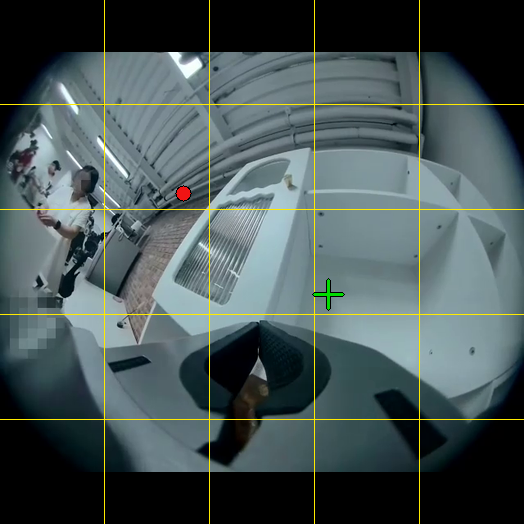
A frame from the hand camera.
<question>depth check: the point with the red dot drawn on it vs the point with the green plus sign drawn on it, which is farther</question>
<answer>point with the red dot drawn on it</answer>
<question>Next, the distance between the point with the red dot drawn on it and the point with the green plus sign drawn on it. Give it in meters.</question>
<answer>2.147</answer>
